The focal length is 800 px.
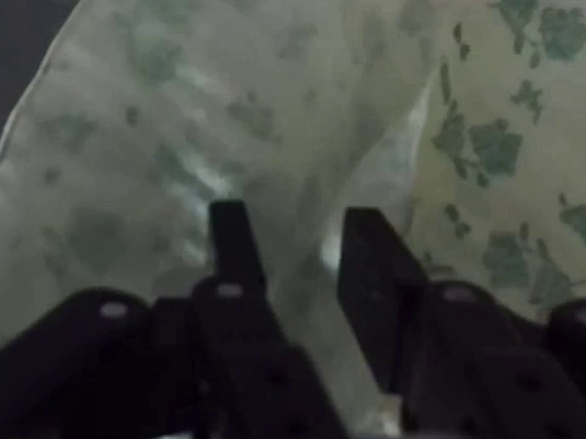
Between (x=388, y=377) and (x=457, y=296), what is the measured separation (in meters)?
0.02

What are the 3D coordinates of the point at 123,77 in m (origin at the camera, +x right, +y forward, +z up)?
(-0.036, 0.168, 0.031)

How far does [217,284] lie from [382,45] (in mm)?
94

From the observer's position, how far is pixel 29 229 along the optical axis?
0.516 feet

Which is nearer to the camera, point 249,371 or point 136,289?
point 249,371

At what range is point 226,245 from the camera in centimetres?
14.8

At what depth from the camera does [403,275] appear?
143mm

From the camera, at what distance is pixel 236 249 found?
147 mm

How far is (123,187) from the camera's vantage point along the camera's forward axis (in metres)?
0.17

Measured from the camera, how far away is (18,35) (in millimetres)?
597

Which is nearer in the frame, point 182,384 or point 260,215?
point 182,384

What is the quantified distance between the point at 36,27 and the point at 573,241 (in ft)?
1.65

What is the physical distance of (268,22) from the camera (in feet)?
0.60

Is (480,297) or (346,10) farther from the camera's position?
(346,10)

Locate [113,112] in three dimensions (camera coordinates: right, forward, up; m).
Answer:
(-0.038, 0.166, 0.023)

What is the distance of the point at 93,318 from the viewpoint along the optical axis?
115 mm

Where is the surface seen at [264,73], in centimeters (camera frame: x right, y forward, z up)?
(-0.7, 18.1, 3.3)

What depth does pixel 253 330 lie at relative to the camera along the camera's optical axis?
0.12 metres

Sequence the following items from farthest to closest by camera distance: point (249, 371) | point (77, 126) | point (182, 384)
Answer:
point (77, 126), point (182, 384), point (249, 371)

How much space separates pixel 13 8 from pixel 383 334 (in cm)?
54.2

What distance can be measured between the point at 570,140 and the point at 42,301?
0.13 metres

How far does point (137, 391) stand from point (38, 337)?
0.02m

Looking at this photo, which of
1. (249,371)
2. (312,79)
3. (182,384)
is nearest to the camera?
(249,371)
